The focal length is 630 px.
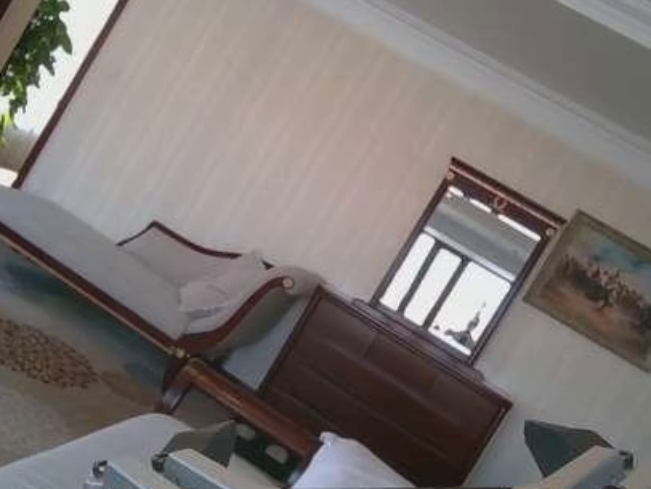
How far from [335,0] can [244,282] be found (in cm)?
182.3

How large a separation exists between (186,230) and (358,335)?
4.499ft

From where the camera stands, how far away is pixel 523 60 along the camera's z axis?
3439 mm

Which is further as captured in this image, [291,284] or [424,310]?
[424,310]

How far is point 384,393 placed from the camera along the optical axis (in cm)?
319.2

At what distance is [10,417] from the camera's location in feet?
7.08

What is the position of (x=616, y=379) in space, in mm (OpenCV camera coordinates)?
(1638, 757, 3446)

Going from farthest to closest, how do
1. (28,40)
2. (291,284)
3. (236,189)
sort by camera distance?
1. (28,40)
2. (236,189)
3. (291,284)

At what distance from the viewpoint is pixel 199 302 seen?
3.32 m

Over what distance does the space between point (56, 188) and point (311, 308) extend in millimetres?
1971

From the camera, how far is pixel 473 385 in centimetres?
312.2

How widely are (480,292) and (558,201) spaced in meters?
0.69

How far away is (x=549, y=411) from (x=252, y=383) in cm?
171.1

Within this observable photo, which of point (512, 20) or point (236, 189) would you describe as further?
point (236, 189)

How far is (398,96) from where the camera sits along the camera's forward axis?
3831 mm

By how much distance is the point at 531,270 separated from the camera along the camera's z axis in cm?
356.7

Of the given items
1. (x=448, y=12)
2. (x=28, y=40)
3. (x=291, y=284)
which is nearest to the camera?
(x=291, y=284)

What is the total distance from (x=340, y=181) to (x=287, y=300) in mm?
838

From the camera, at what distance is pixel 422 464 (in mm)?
3126

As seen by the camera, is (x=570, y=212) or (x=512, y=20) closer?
(x=512, y=20)

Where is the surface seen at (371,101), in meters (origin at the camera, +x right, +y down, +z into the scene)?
(0.278, -0.851, 3.856)

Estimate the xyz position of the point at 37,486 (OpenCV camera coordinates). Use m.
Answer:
(-0.514, 0.433, 1.113)

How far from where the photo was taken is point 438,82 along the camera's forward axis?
379.8 cm
